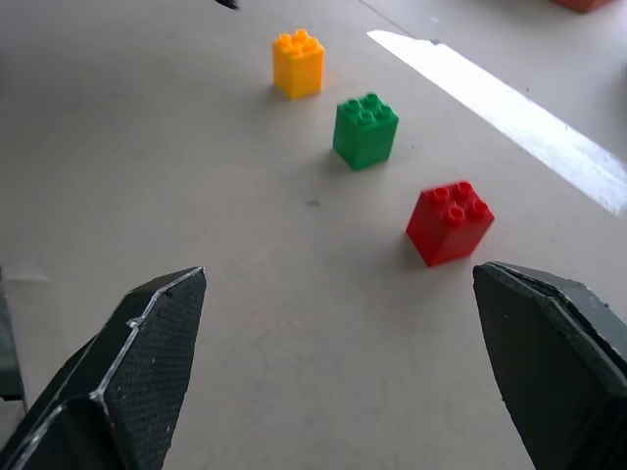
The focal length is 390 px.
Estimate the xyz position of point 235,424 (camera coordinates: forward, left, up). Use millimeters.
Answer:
(173, 33, -86)

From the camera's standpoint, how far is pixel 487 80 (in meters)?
0.344

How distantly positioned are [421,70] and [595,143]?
154 mm

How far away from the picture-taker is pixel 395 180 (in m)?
0.266

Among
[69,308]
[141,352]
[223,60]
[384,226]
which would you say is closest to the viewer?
[141,352]

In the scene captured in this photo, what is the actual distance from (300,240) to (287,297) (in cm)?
3.9

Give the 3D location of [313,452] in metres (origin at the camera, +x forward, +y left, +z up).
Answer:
(0.167, -0.002, -0.095)

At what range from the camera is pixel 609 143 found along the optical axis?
29.8cm

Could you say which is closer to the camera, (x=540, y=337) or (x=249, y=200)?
(x=540, y=337)

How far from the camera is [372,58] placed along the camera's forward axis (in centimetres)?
35.8

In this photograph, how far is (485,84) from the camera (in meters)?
0.339

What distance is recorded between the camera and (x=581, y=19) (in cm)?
42.1

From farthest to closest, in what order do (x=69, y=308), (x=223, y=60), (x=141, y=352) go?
1. (x=223, y=60)
2. (x=69, y=308)
3. (x=141, y=352)

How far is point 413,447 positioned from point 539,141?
0.249 metres

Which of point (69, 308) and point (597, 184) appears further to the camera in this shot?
point (597, 184)

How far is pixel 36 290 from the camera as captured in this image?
208 mm

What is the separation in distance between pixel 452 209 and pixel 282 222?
0.327 feet

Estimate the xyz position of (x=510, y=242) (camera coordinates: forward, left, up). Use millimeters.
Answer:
(237, -125, -4)

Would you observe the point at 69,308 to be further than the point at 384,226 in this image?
No

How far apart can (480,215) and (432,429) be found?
109 mm

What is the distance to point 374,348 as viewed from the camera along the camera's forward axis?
19.7 centimetres

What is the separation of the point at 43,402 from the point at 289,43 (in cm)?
30.1

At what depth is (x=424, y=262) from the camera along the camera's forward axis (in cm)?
22.7
